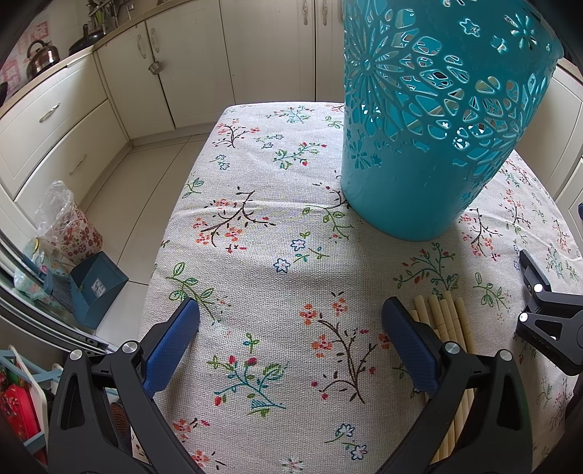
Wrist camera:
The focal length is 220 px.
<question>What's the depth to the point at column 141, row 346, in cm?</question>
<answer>7.0 cm</answer>
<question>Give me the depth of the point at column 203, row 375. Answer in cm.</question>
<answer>10.1 cm</answer>
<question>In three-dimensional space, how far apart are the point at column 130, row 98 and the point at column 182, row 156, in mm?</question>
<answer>543 mm</answer>
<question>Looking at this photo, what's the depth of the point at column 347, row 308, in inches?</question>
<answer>4.8 in</answer>
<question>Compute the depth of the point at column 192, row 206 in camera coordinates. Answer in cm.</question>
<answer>16.7 cm</answer>
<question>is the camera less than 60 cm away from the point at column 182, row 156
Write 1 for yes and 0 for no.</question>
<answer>0</answer>
